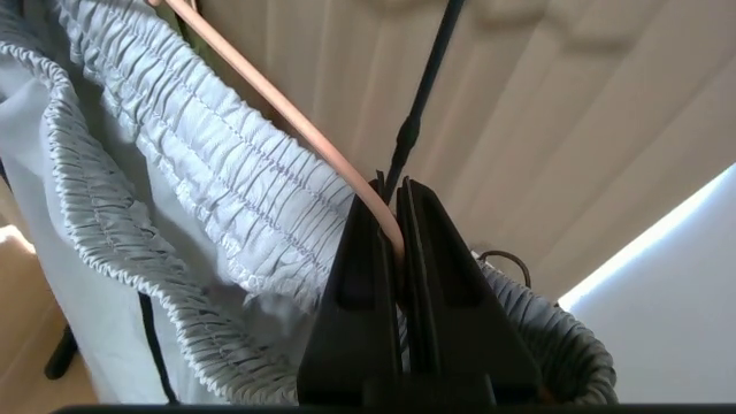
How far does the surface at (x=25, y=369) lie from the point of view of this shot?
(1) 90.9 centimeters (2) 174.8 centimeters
1
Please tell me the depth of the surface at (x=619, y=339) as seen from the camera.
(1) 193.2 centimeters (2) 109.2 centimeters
2
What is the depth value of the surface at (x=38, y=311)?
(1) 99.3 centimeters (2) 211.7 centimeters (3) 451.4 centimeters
1
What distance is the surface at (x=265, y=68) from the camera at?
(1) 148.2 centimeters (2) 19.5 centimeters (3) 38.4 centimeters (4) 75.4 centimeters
4
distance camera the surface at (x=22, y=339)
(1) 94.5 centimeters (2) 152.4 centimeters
1
